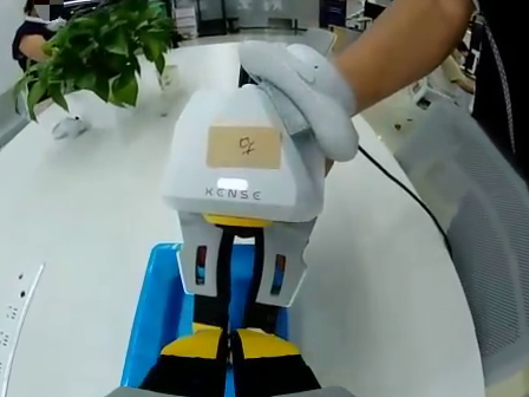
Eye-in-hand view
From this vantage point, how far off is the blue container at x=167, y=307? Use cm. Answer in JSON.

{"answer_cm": 23.2}

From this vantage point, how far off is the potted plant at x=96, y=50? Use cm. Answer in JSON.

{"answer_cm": 34.8}

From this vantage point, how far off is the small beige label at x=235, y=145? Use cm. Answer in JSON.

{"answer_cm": 8.4}

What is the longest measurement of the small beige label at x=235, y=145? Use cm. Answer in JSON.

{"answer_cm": 2.5}

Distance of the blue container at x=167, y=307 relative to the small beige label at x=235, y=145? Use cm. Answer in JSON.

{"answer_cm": 19.8}

